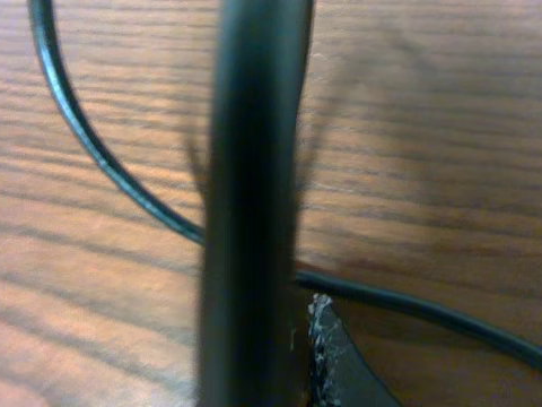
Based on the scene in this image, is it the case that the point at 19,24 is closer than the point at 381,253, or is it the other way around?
the point at 381,253

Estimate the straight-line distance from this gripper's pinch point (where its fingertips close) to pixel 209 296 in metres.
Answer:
0.029

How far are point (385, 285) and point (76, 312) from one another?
94mm

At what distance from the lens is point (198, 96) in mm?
136

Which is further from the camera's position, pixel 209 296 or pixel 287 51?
pixel 287 51

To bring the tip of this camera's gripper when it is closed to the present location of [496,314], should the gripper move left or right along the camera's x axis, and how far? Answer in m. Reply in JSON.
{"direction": "right", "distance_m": 0.055}

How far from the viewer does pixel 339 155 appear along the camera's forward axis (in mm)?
118

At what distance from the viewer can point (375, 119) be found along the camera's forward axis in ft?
0.392

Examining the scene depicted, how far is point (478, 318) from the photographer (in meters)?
0.094

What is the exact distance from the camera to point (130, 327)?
112mm

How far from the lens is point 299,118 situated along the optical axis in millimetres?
125

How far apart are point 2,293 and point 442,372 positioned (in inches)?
5.34

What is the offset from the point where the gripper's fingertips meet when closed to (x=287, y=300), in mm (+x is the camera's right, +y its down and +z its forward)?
(-1, -7, 11)

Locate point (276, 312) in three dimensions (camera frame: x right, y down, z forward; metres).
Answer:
(0.002, 0.031, 0.106)

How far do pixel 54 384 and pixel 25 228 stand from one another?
5.3cm

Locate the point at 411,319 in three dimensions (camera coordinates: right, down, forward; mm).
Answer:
(38, 32, 98)

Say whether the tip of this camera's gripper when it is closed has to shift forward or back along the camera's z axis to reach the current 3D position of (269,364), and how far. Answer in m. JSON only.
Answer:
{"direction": "back", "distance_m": 0.026}

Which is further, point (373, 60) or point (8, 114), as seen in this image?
point (8, 114)

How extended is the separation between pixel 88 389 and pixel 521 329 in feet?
0.396

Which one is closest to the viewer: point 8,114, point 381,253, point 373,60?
point 381,253

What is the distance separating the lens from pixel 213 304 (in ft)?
0.359

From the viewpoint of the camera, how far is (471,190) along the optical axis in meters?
0.106

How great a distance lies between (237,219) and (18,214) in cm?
7.9

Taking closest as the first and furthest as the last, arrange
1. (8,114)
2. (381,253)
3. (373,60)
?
(381,253), (373,60), (8,114)

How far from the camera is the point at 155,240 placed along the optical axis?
0.120m

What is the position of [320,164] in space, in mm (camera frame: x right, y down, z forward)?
(16, -13, 118)

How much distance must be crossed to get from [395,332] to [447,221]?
36mm
